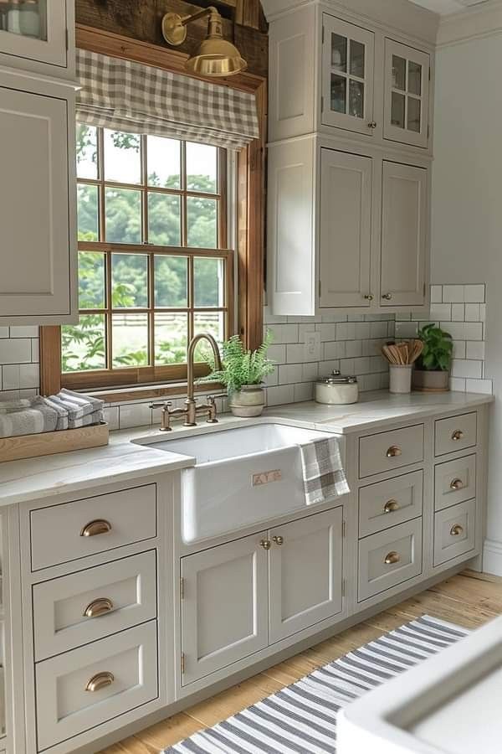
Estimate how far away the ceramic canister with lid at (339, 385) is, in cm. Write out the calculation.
Edges: (314, 387), (358, 387)
True span: about 21.9 cm
Apparent span = 358 - 314 = 44 px
Focal length: about 770 px
Depth = focal length * true span / apparent span = 770 * 21.9 / 44 = 383.2 cm
